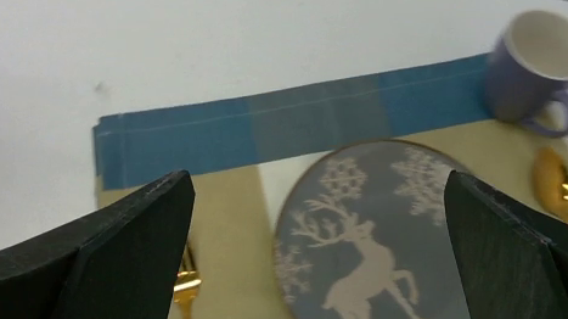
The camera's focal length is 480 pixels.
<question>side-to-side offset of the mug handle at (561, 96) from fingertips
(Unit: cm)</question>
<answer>right: 21.8 cm</answer>
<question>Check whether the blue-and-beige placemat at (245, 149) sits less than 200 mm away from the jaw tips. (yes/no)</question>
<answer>no</answer>
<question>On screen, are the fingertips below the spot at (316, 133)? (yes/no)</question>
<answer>yes</answer>
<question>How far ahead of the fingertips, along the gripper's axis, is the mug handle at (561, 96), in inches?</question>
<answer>roughly 8.3 in</answer>
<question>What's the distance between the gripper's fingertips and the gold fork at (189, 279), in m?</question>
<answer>roughly 0.296 m</answer>
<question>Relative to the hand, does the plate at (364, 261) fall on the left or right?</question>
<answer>right</answer>
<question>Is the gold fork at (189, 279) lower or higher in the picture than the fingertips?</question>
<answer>lower</answer>
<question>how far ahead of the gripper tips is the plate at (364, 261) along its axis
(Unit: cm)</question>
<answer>roughly 9.5 cm</answer>
